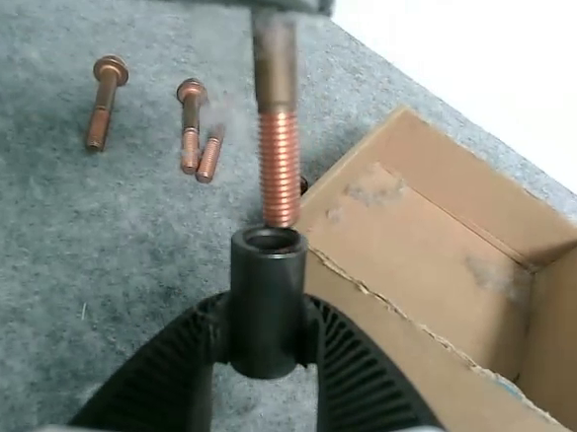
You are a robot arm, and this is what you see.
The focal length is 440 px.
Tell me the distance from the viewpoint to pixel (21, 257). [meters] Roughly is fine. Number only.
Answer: 0.20
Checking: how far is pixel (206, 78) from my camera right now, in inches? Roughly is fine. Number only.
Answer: 13
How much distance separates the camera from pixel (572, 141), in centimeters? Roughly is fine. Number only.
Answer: 41
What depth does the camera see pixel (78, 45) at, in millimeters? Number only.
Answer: 311
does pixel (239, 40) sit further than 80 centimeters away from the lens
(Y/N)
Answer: N
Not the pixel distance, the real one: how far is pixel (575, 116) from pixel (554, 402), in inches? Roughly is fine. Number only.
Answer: 11
